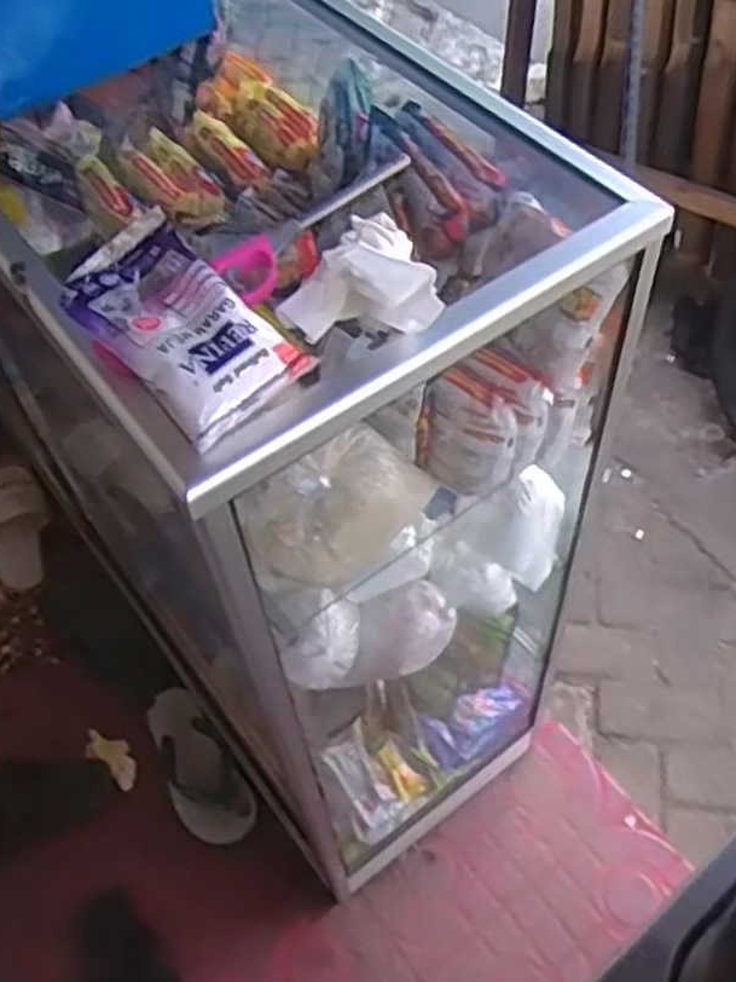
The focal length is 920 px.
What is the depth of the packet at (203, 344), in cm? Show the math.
Opposite edges: (102, 244), (260, 409)
True size: about 13.4 cm
Apparent size = sqrt((260 - 102)^2 + (409 - 244)^2) = 228 px
Depth = focal length * true size / apparent size = 920 * 13.4 / 228 = 54.1 cm
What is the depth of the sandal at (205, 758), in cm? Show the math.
Opposite edges: (153, 699), (237, 842)
True size: about 25.2 cm
Apparent size = sqrt((237 - 153)^2 + (842 - 699)^2) = 166 px
Depth = focal length * true size / apparent size = 920 * 25.2 / 166 = 139.7 cm
